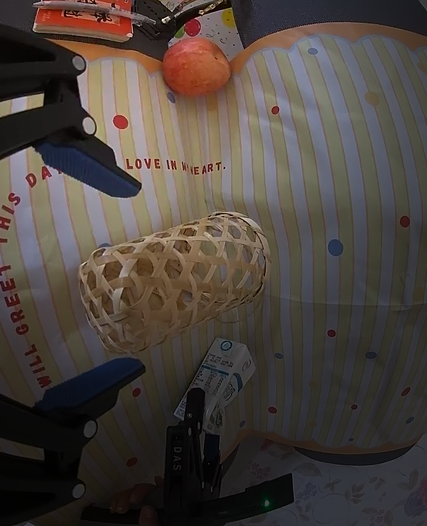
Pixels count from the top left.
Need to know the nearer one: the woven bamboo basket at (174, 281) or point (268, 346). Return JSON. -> {"estimate": "woven bamboo basket at (174, 281)"}
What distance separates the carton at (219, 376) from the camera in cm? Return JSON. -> {"estimate_cm": 25.0}
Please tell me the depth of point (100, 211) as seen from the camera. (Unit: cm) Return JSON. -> {"estimate_cm": 16.2}
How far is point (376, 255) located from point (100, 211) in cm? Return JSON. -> {"estimate_cm": 23.0}
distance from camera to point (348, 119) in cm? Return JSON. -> {"estimate_cm": 16.0}
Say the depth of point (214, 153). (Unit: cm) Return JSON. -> {"estimate_cm": 25.7}
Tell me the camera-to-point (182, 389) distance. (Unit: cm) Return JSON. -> {"estimate_cm": 24.3}
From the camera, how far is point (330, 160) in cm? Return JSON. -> {"estimate_cm": 17.9}
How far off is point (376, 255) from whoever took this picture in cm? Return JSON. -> {"estimate_cm": 18.0}
